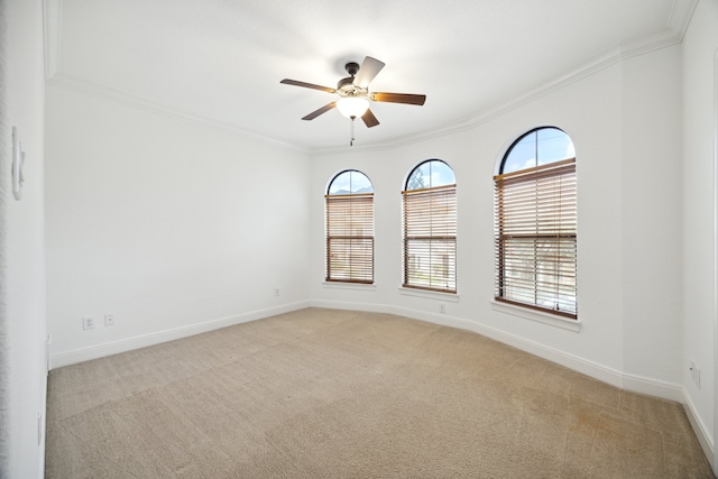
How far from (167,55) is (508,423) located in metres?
3.89

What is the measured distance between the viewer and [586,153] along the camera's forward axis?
9.42ft

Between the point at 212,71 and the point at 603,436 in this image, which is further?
the point at 212,71

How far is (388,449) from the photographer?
190cm

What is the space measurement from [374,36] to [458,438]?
9.49 feet

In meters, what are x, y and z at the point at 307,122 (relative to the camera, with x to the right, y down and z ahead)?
(-0.69, -1.57, 4.27)

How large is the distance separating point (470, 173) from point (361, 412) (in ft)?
10.5

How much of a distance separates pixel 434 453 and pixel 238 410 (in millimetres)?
1410

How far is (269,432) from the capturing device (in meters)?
2.07

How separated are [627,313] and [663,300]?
254mm

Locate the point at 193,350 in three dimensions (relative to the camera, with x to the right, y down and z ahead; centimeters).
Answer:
(-182, 122, 349)

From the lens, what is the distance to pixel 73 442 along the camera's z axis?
6.47 feet

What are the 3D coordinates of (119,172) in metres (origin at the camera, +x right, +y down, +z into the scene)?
(-2.56, -0.72, 3.39)

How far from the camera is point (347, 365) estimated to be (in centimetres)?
311

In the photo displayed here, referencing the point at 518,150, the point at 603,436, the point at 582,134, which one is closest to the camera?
the point at 603,436

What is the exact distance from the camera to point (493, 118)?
3.83 meters

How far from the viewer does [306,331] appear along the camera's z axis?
416 centimetres

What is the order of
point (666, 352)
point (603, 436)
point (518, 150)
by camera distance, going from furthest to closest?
point (518, 150), point (666, 352), point (603, 436)

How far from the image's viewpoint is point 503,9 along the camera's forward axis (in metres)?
2.17

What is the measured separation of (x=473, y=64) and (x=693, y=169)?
180cm

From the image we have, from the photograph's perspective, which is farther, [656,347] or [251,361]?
[251,361]

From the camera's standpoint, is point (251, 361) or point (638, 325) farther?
point (251, 361)

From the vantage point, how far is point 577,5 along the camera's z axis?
7.02ft
